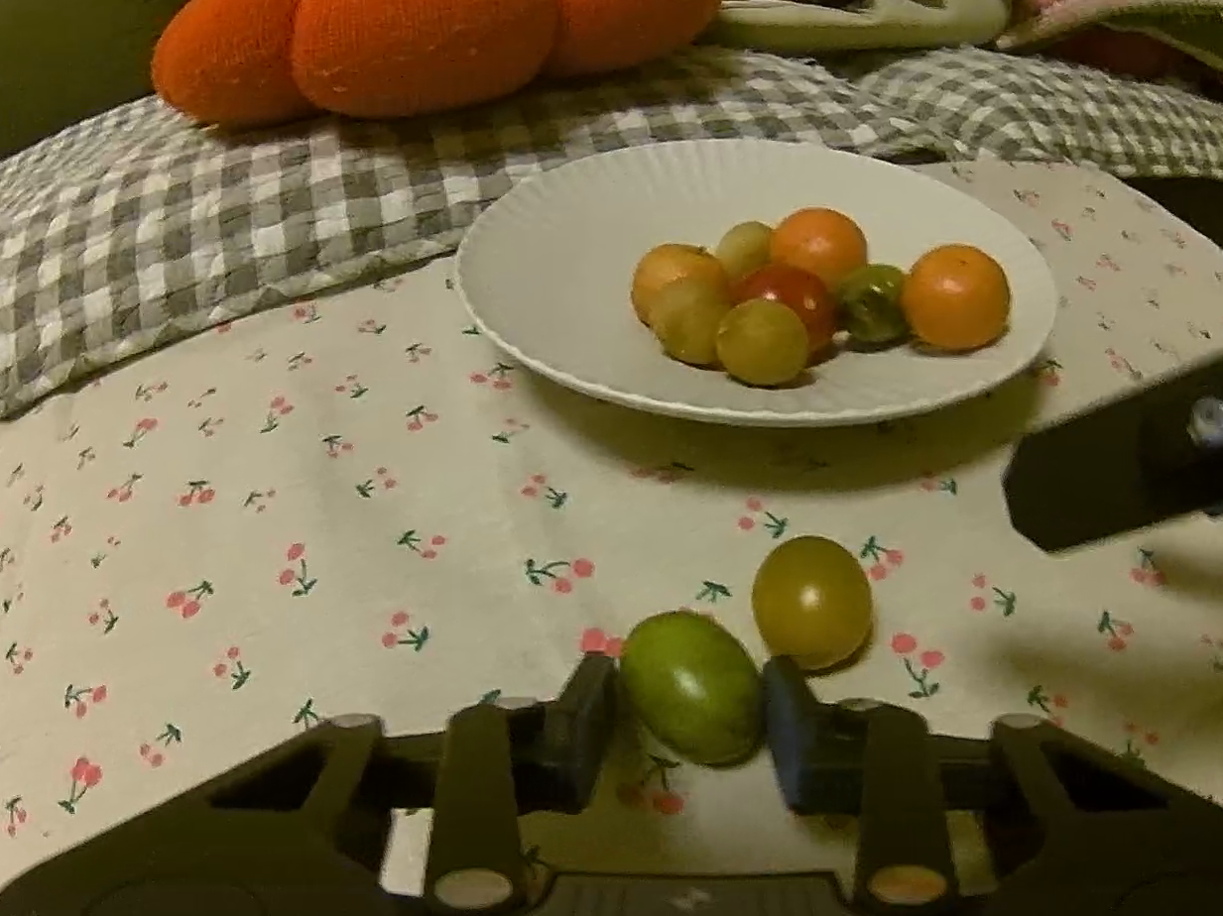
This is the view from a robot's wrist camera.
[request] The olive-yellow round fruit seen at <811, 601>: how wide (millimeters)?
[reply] To grasp the olive-yellow round fruit seen at <811, 601>, the gripper must open about 27 millimeters.
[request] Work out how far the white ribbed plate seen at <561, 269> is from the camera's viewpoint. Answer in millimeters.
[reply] In this image, the depth of the white ribbed plate seen at <561, 269> is roughly 262 millimeters.
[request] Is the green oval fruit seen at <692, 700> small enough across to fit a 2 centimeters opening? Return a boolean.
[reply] false
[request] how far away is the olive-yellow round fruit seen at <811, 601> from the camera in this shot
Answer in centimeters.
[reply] Seen from the camera, the olive-yellow round fruit seen at <811, 601> lies at a depth of 15.8 centimeters.
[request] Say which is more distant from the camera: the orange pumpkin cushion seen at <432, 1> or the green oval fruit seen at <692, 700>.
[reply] As for the orange pumpkin cushion seen at <432, 1> and the green oval fruit seen at <692, 700>, the farther away is the orange pumpkin cushion.
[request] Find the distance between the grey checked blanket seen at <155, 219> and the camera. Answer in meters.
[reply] From the lens, the grey checked blanket seen at <155, 219> is about 0.265 meters away.
